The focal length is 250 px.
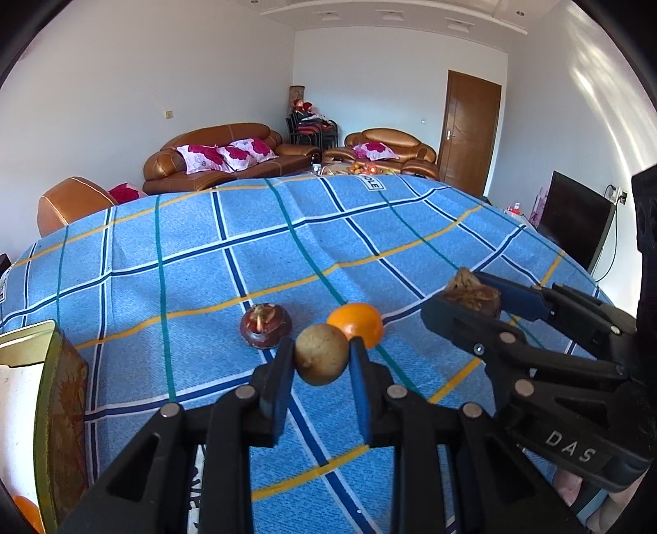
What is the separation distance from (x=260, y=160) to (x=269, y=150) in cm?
30.5

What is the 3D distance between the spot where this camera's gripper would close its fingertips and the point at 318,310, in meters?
0.086

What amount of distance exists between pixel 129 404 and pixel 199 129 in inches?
115.53

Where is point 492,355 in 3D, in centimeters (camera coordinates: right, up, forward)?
(6.6, -2.9, 7.7)

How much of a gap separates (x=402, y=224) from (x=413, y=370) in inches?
8.65

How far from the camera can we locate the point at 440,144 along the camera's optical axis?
321.2 centimetres

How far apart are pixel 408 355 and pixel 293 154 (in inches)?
127.68

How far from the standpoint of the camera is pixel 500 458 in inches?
1.72

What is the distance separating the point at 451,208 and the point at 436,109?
12.847 ft

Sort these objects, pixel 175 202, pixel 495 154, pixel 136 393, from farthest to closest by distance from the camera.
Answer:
pixel 495 154, pixel 175 202, pixel 136 393

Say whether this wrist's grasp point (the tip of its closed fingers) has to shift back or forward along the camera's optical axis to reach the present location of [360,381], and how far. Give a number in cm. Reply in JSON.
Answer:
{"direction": "back", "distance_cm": 4.5}

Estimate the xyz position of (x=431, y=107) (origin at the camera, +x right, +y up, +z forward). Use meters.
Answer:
(1.702, 2.673, 2.907)

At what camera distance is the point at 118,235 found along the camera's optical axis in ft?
0.744

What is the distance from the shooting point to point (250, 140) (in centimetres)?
249.6

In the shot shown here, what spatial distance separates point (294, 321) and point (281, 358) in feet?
0.348

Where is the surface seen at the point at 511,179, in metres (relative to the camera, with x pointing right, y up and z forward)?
(2.608, 1.387, 2.491)

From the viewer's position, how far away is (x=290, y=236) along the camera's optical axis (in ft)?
0.928

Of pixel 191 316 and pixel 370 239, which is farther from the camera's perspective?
pixel 370 239

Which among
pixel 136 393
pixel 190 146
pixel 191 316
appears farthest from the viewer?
pixel 190 146

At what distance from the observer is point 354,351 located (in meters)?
0.105

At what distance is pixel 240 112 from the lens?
271.2cm

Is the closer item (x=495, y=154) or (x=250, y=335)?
(x=250, y=335)

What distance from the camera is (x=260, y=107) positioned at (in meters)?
2.978

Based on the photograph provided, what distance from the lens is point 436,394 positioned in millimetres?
150

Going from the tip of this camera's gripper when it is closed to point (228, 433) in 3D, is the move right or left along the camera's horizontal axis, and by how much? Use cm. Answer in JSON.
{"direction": "left", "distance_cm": 2.6}

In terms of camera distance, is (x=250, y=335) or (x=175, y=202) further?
(x=175, y=202)

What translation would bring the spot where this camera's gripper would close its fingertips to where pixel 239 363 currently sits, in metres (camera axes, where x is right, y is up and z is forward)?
(-0.059, -0.025, 0.038)
